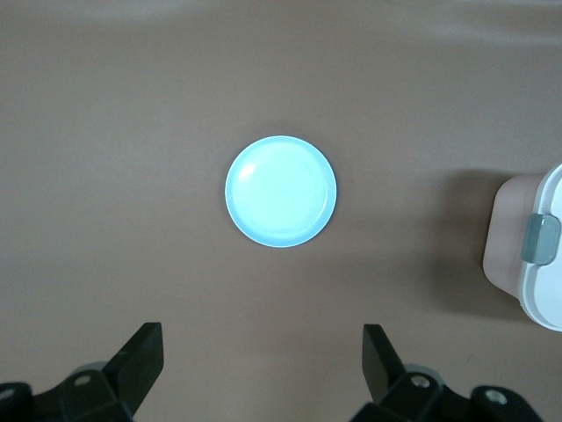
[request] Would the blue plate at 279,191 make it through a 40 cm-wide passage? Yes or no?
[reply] Yes
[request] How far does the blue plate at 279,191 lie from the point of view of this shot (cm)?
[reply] Approx. 58.2 cm
